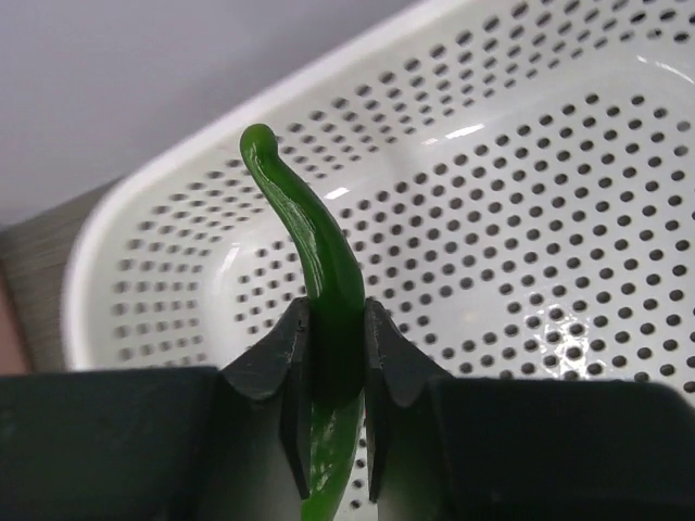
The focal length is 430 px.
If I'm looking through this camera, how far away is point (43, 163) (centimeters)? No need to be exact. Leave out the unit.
26
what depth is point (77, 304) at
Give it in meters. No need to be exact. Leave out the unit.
0.21
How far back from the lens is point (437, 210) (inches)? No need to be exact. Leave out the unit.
10
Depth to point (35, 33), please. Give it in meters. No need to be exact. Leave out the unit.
0.17
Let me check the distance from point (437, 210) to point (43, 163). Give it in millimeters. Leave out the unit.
241
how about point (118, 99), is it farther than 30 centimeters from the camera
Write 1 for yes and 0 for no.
0
